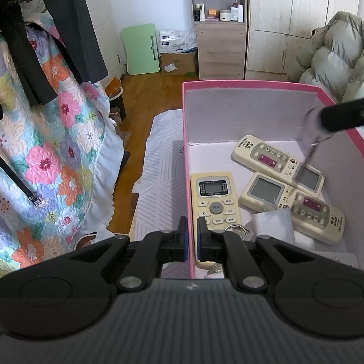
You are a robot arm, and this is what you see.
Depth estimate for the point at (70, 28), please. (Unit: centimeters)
50.4 cm.
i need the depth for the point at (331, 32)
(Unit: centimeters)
Close to 63.4 cm.
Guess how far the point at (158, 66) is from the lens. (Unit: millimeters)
Roughly 2044 mm.
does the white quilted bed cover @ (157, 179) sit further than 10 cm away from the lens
yep
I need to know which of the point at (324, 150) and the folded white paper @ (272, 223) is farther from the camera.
The point at (324, 150) is the more distant one.
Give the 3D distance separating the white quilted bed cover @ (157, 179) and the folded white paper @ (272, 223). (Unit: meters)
I'd say 0.162 m.
